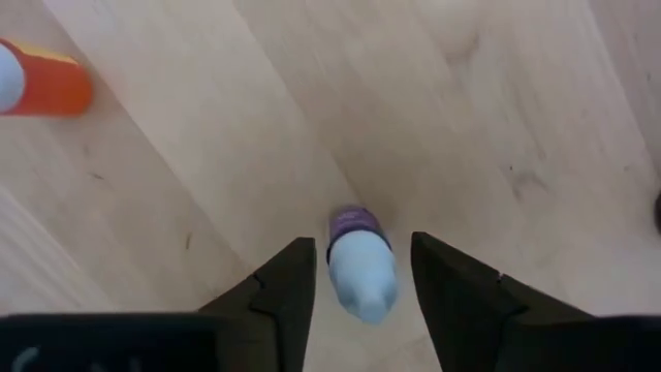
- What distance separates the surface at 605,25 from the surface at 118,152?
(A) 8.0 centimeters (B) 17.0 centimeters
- B
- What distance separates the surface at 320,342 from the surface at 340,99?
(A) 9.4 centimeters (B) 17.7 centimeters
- A
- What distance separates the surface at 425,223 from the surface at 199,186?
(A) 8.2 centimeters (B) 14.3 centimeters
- A
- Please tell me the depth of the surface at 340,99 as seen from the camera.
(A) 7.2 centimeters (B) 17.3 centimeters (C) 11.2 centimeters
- C
